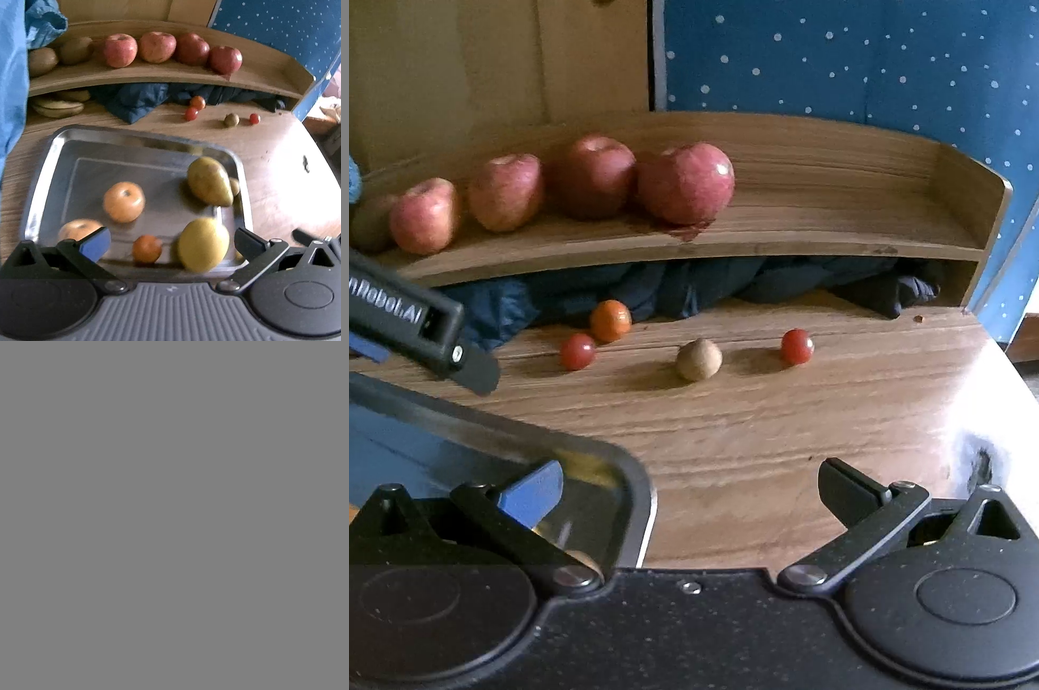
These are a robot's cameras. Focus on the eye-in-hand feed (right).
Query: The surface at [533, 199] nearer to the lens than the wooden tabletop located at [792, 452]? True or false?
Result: false
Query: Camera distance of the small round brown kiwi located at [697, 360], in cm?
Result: 25.4 cm
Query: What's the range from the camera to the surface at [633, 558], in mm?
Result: 168 mm
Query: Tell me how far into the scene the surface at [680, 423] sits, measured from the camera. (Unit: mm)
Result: 242 mm
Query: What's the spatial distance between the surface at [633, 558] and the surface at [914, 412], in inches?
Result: 8.2 in
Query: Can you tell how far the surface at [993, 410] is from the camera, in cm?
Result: 24.5 cm
